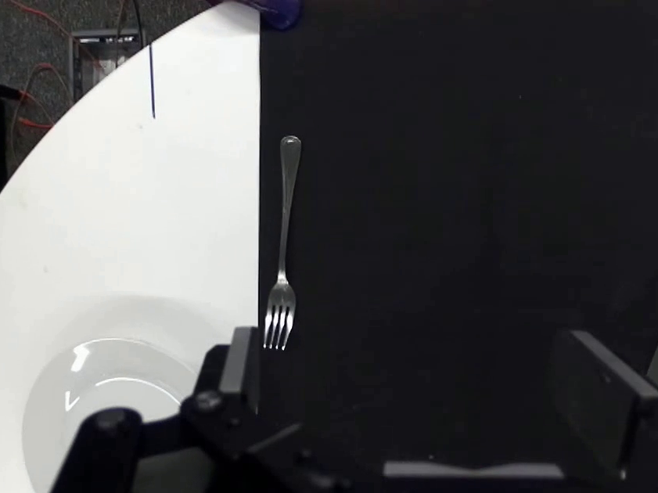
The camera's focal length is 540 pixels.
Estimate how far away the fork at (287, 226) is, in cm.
47.9
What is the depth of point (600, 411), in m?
0.133
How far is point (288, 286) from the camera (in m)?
0.477
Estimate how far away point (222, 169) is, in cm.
48.5
